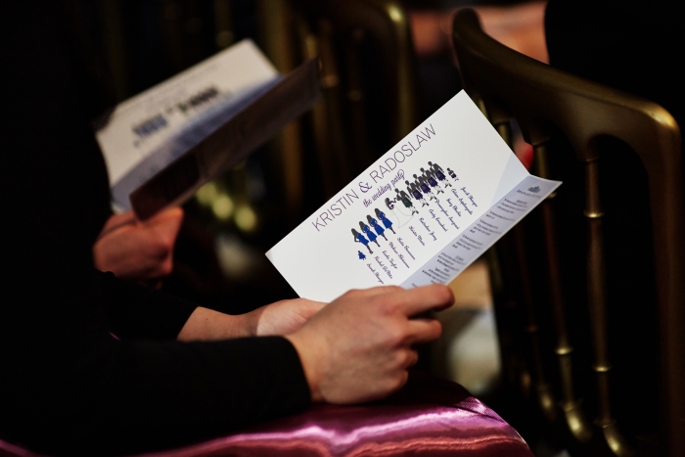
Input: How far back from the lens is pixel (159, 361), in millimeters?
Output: roughly 808 millimeters
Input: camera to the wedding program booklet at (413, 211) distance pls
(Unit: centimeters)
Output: roughly 88.7 centimeters
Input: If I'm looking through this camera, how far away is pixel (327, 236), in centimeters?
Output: roughly 88.1 centimeters
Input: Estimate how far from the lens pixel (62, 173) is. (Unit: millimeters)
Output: roughly 780 millimeters
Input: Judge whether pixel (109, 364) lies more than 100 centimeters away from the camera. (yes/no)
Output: no
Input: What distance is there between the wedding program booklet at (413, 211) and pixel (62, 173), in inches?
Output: roughly 11.1 inches
